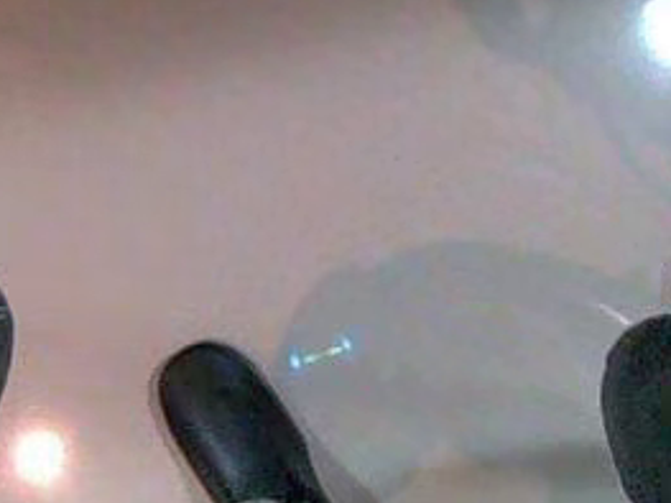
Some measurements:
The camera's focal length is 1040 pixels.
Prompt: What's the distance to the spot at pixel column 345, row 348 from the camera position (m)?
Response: 0.66 metres

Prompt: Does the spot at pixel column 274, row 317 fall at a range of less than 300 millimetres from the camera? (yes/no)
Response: no

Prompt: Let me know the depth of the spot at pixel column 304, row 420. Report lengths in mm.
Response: 664 millimetres

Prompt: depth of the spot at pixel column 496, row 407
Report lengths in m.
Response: 0.67 metres

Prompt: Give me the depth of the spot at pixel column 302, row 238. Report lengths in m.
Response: 0.66 metres

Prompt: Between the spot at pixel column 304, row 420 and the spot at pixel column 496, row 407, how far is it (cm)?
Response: 12 centimetres

